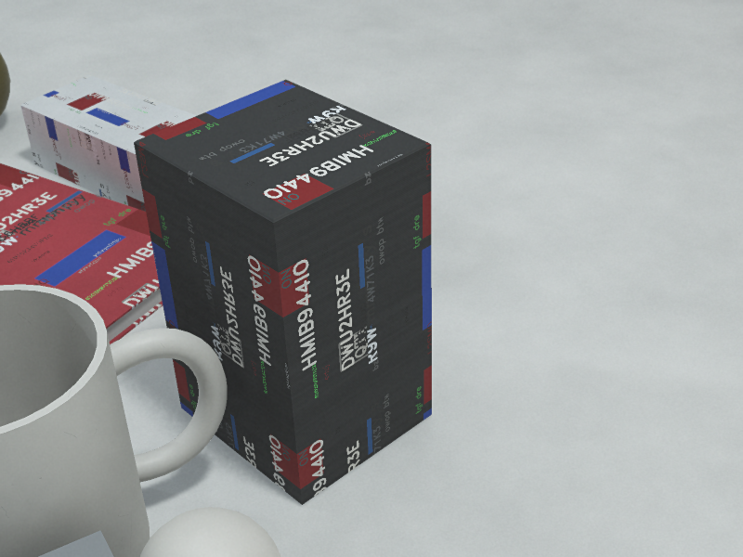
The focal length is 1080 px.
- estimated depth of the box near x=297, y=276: 34 centimetres.
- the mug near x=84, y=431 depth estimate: 32 centimetres.
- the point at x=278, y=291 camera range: 34 centimetres.
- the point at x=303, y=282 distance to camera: 34 centimetres.
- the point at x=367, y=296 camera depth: 37 centimetres.
